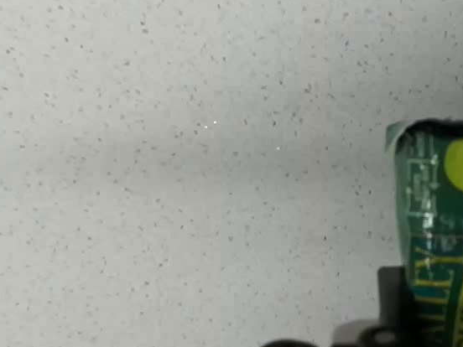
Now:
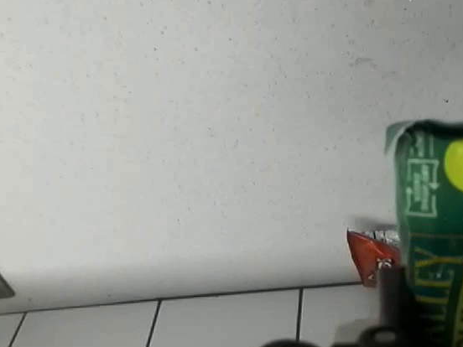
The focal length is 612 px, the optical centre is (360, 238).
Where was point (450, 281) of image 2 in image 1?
moved
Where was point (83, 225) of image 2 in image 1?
out of view
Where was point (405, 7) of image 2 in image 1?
out of view
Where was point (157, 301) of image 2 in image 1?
out of view
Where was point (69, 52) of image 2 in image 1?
[32, 272]
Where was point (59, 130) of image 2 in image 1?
out of view
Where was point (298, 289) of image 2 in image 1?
out of view
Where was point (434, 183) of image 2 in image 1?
moved
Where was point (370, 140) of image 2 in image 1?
out of view
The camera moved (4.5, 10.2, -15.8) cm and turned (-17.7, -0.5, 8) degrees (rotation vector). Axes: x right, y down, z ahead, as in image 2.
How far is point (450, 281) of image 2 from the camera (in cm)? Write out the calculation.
In image 1: it moved, so can't triangulate
Depth ≈ 14.4 cm
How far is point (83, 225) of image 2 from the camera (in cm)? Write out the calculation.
In image 1: out of view, so can't triangulate
Depth ≈ 76.1 cm
